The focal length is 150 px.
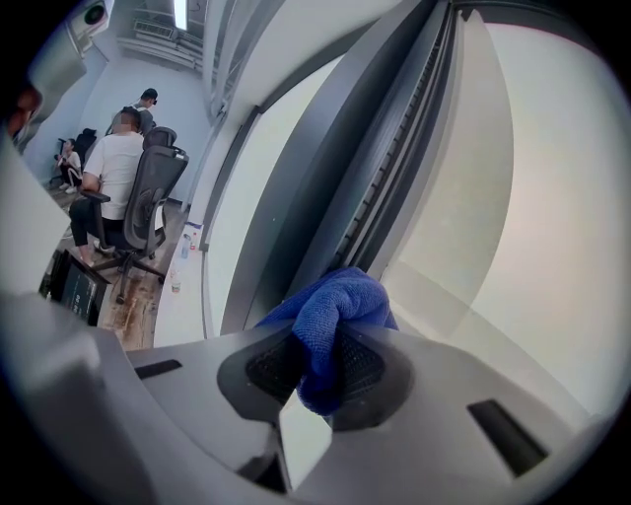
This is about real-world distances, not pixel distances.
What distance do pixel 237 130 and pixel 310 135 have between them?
2800mm

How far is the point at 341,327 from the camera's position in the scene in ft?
0.278

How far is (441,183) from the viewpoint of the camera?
0.127m

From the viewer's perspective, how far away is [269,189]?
14.5 centimetres

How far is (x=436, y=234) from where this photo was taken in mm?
127

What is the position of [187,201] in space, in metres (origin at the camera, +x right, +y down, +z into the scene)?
(-2.647, -0.953, 2.379)

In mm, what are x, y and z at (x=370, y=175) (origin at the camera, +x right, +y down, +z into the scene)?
(37, -53, 97)

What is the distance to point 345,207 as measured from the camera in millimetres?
107

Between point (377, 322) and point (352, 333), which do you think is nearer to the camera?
point (352, 333)

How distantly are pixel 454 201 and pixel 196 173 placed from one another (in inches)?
143.24

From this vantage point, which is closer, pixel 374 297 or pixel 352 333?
pixel 352 333

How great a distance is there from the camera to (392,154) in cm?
10.0

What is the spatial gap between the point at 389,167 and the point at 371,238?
59 millimetres

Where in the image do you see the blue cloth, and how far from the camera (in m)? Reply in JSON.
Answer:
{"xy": [330, 324], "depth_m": 0.083}

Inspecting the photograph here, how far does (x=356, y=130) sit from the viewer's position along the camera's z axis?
10.2 cm

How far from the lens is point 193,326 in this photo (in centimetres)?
72.6

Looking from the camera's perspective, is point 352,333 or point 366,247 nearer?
point 352,333
